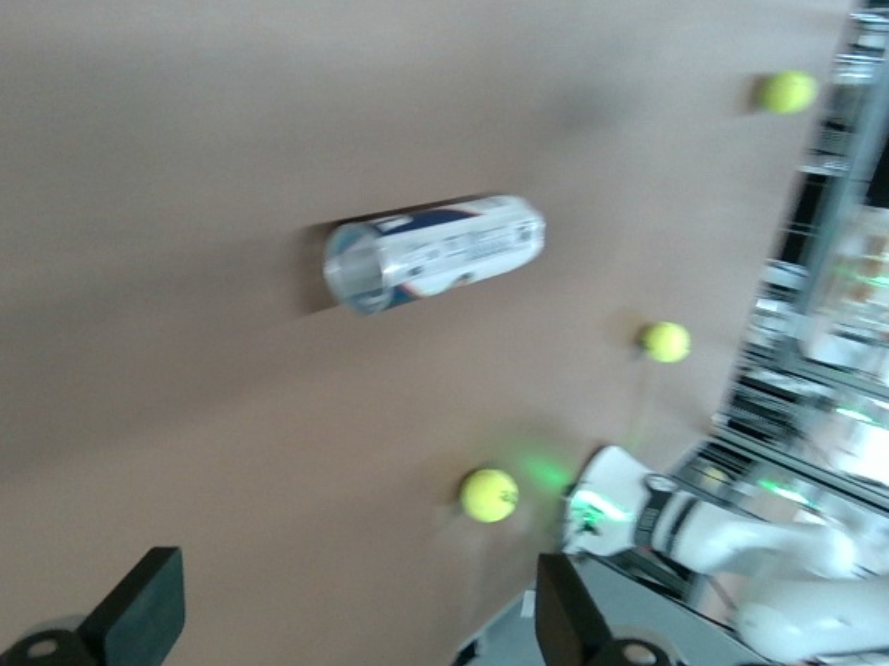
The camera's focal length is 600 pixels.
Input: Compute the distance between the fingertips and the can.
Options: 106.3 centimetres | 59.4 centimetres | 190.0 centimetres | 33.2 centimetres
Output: 33.2 centimetres
